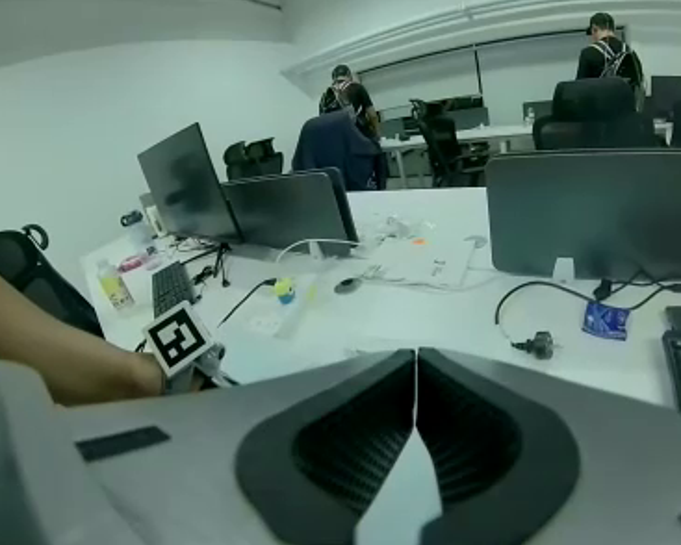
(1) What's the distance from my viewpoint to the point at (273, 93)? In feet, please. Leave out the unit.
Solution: 11.5
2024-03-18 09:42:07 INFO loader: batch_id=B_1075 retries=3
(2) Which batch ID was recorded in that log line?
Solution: B_1075
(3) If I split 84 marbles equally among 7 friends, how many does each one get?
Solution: Each friend gets 12 marbles.
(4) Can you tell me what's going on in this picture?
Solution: A gripper-mounted camera looks over a cluttered white office desk with monitors, cables and small items, while two people stand near desks in the background.
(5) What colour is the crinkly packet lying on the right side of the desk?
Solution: Blue
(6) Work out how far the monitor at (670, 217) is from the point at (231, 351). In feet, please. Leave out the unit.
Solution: 2.8
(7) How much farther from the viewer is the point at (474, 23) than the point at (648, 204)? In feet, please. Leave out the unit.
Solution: 6.0
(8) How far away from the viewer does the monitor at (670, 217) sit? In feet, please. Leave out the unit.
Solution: 0.8
